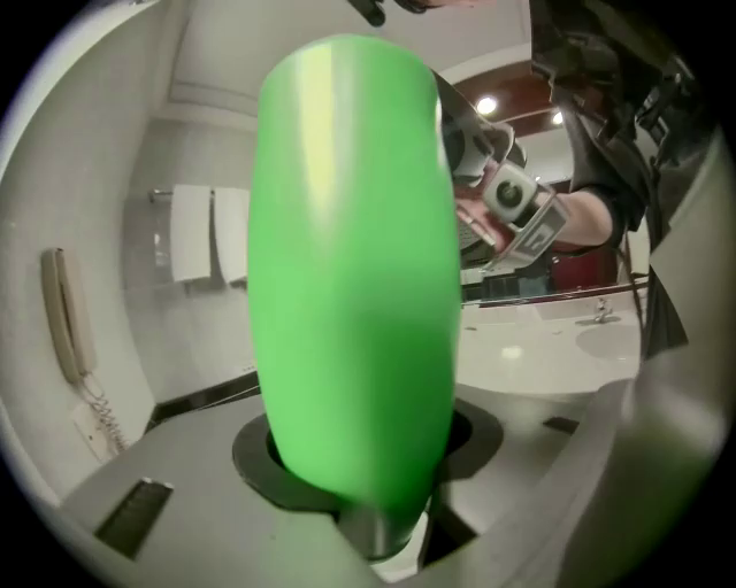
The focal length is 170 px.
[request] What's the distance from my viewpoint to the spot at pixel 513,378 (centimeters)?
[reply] 41.0
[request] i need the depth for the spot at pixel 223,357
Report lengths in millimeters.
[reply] 529
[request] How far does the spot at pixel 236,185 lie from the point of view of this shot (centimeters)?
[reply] 61.7
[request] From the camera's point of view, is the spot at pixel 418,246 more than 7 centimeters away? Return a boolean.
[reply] false
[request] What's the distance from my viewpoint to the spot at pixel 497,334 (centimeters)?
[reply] 73.5
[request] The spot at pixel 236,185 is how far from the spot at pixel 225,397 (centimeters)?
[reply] 91.9
